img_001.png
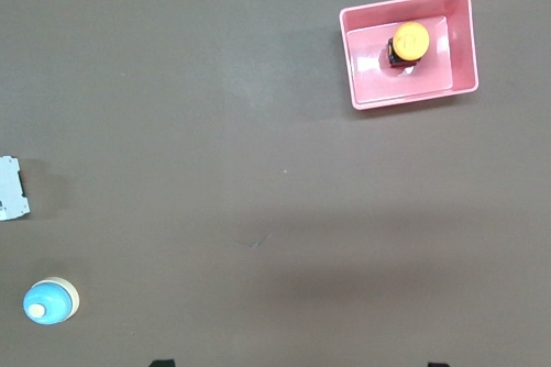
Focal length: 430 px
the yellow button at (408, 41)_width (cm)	3.9
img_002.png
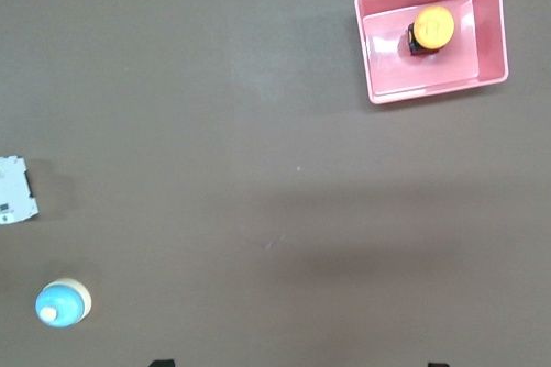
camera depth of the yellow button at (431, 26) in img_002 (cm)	41.3
